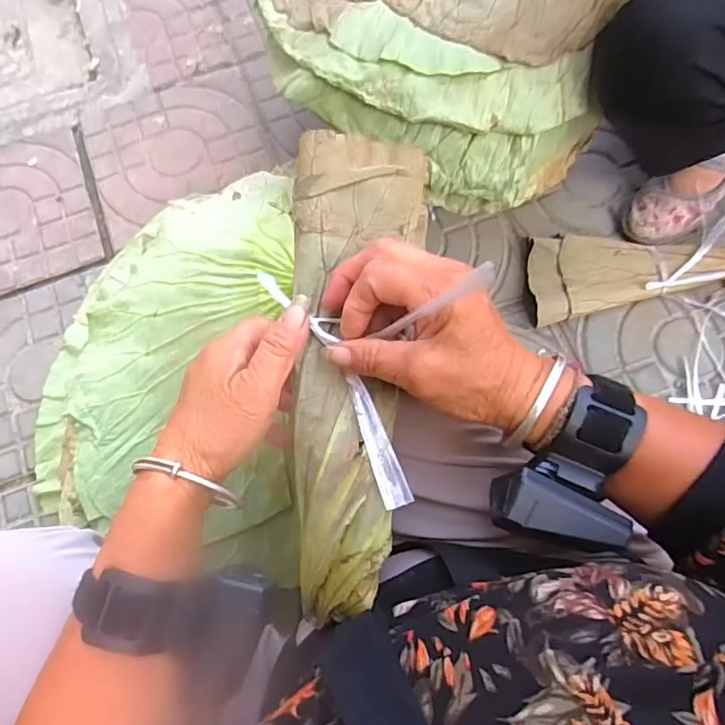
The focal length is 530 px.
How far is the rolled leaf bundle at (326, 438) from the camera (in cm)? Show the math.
Edges: (353, 133), (353, 615)
True span ≈ 29.8 cm
Span in pixels = 615 - 133 = 482 px
Distance from the camera = focal length · true span / span in pixels = 530 · 29.8 / 482 = 32.8 cm
